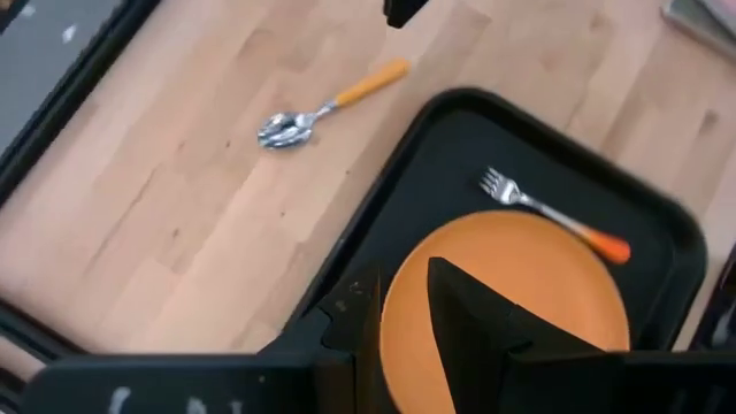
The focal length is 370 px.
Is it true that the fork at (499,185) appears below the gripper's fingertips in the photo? No.
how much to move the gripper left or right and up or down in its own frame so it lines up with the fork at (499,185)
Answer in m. The sideways and vertical offset from the gripper's axis to the fork at (499,185) is 0.133 m to the right and 0.061 m down.
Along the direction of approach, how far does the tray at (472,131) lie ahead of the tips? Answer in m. About 0.337 m, forward only.
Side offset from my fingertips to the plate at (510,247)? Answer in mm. Roughly 139 mm to the right for the plate at (510,247).
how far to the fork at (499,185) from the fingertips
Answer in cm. 34.0 cm in a straight line.
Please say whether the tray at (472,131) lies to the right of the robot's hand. yes
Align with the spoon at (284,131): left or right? Pretty sure it's left.
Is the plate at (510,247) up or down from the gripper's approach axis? In gripper coordinates, the vertical direction toward the plate at (510,247) is down.
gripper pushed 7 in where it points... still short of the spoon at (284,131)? yes
